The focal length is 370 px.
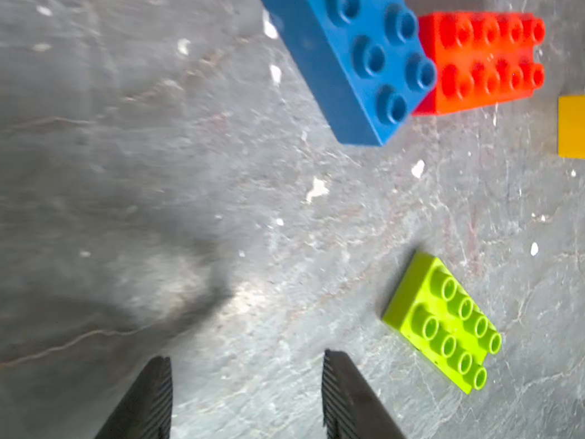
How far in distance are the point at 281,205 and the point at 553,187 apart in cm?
18.6

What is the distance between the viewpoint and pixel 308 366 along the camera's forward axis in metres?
0.141

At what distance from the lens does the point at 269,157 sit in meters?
0.116

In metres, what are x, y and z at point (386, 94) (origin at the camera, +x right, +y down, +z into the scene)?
(0.027, -0.035, 0.110)

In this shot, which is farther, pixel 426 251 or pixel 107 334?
pixel 426 251

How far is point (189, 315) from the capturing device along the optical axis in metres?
0.109

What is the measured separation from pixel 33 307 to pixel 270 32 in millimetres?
94

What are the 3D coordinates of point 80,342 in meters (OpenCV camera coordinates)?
(-0.054, 0.029, 0.093)

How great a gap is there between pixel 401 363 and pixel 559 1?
7.63 inches

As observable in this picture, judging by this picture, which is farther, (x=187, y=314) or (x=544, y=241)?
(x=544, y=241)

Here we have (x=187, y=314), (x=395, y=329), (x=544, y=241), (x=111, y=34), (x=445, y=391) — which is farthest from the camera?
(x=544, y=241)

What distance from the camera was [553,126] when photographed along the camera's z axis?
22.1cm

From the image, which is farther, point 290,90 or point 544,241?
point 544,241

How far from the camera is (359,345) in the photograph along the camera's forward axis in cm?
15.6

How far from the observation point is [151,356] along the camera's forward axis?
105mm

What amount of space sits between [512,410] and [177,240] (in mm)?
224

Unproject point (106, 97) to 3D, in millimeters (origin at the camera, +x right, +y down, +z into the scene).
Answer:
(-46, -28, 85)

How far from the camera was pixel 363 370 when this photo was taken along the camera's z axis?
6.29 inches

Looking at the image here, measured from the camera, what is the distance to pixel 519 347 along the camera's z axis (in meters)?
0.234

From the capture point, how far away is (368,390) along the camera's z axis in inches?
3.48

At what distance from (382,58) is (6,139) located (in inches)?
3.85

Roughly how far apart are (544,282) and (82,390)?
0.802 ft

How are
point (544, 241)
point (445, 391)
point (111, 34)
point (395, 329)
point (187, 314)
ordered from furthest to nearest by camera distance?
point (544, 241) → point (445, 391) → point (395, 329) → point (187, 314) → point (111, 34)
